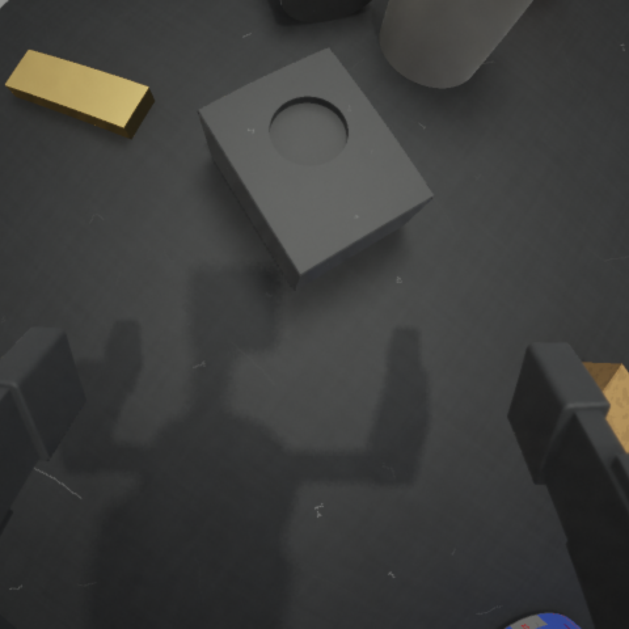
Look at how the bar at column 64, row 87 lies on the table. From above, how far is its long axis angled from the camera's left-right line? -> 24°
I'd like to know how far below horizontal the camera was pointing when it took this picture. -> 84°
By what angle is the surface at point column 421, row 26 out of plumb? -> 1°
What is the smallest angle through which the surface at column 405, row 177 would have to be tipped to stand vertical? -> 90°
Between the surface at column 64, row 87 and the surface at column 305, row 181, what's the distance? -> 13.4 centimeters
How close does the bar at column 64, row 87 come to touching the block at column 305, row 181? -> 3.9 centimeters
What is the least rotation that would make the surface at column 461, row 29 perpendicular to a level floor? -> 1°
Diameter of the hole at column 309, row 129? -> 2.8 centimeters
